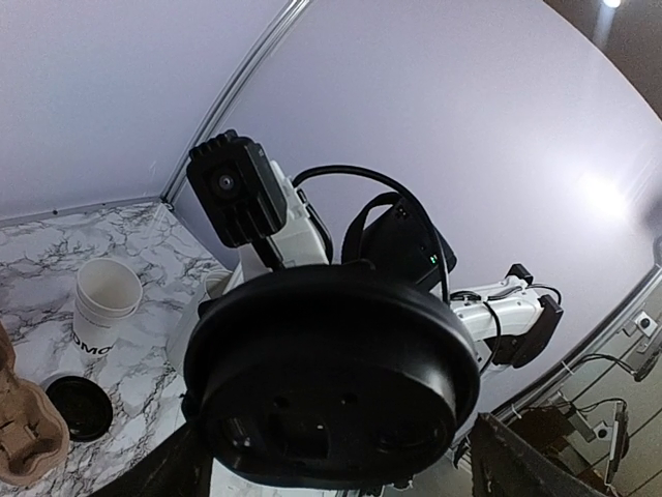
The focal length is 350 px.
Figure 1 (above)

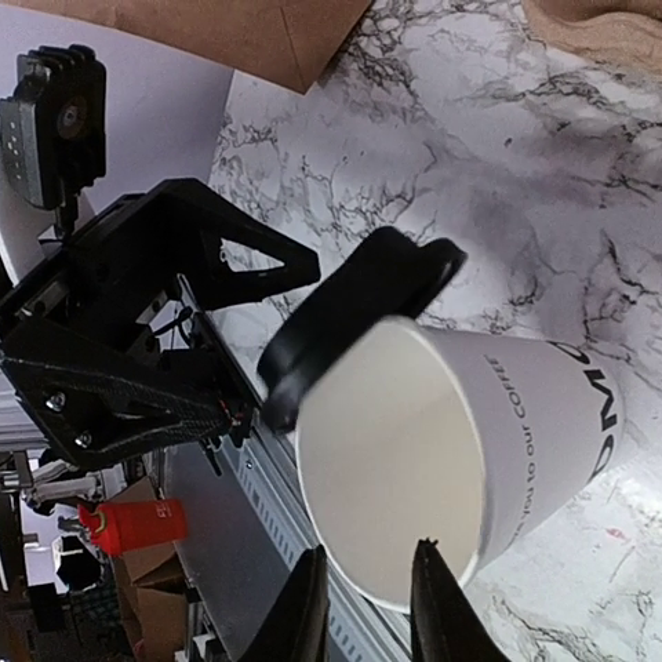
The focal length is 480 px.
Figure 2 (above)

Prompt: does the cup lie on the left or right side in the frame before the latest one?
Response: left

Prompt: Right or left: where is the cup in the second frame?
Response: right

